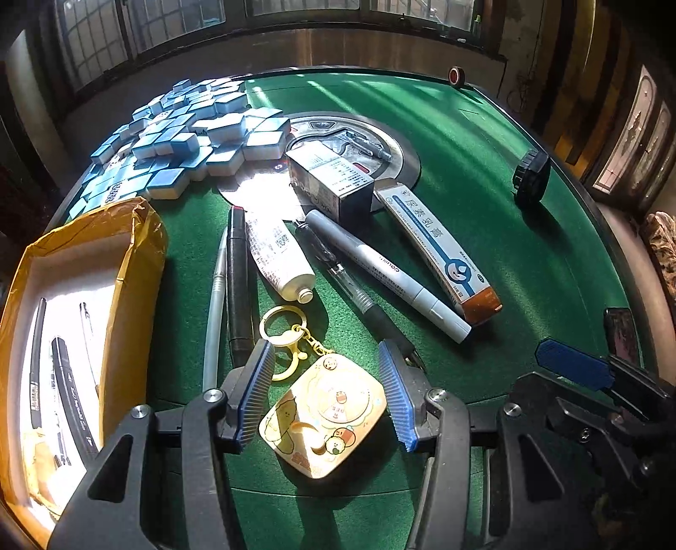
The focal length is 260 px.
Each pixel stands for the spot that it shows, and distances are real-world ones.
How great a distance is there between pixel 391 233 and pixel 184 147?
0.246 meters

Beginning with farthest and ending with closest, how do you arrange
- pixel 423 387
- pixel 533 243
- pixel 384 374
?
pixel 533 243 → pixel 384 374 → pixel 423 387

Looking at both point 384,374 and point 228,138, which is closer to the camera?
point 384,374

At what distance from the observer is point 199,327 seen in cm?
16.2

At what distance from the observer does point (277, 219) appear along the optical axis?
19.7 cm

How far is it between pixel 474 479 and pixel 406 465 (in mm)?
50

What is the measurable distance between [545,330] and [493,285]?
6.2 centimetres

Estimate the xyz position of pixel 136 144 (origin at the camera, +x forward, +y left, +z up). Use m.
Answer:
(0.248, 0.255, 0.181)

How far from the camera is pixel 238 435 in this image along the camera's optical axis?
0.214ft

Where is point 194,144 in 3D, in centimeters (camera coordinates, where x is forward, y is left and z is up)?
(24.4, 15.0, 15.4)

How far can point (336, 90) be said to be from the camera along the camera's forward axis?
39.1cm

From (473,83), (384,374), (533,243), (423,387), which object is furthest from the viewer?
(473,83)

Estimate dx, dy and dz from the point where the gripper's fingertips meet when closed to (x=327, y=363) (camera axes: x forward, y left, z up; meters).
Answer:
(0.001, -0.001, -0.009)

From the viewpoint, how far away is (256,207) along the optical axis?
219 mm

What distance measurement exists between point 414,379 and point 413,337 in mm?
75

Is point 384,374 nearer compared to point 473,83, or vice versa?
point 384,374

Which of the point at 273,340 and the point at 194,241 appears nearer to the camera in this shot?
the point at 273,340

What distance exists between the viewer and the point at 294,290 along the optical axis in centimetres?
15.7

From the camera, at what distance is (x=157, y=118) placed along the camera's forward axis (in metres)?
0.293

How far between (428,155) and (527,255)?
16.0 centimetres

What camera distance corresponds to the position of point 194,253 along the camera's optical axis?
0.643 feet

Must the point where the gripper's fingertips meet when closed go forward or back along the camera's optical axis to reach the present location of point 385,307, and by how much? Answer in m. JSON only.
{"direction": "forward", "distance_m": 0.038}

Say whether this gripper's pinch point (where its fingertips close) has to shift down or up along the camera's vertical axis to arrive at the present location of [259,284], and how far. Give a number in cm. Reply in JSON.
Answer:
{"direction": "up", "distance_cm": 3.1}

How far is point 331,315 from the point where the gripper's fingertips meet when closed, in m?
0.038

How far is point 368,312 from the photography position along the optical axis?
15.7cm

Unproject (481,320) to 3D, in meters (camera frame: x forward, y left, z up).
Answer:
(0.148, -0.103, -0.027)

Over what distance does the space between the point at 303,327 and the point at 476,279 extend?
0.388 feet
